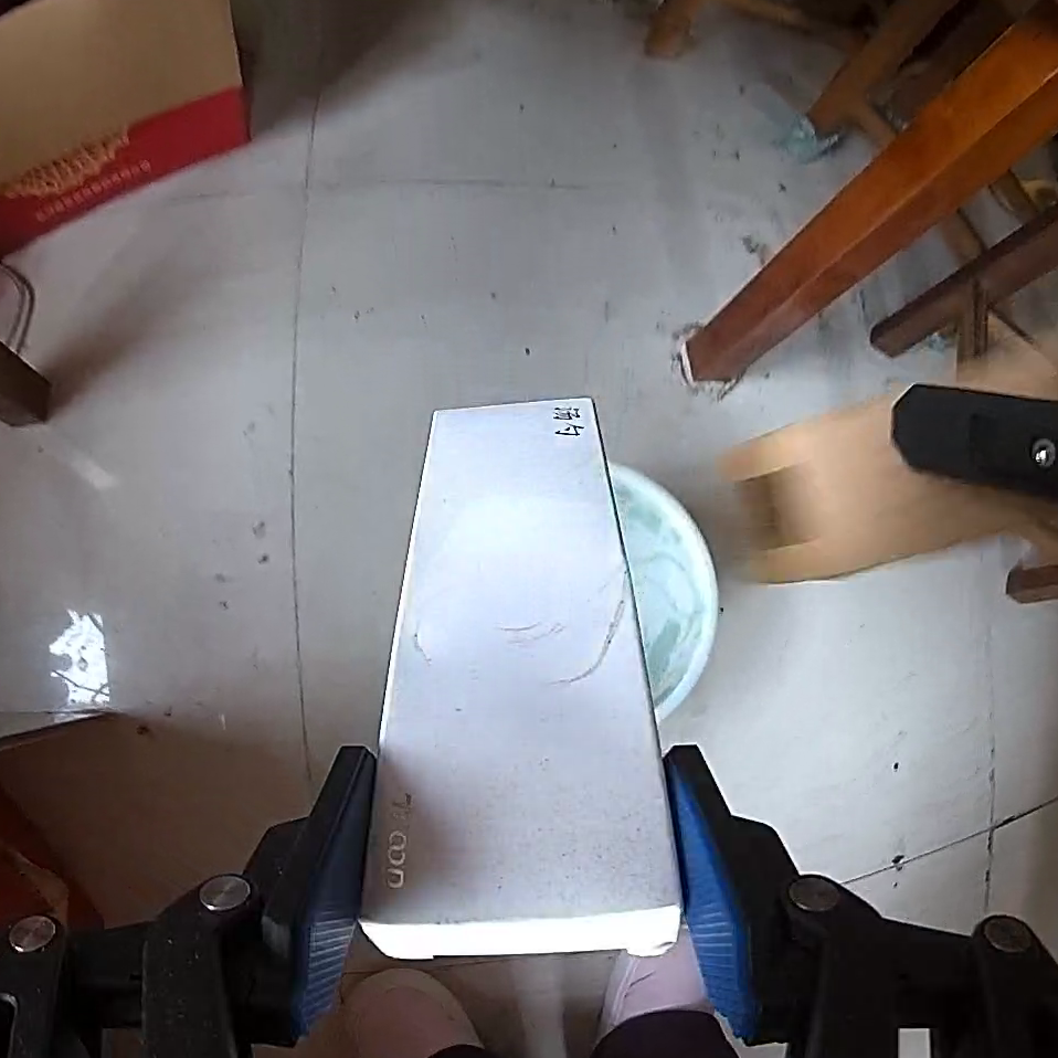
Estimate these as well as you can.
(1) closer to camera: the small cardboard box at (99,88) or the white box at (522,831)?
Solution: The white box.
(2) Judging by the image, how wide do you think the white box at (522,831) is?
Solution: 45 millimeters.
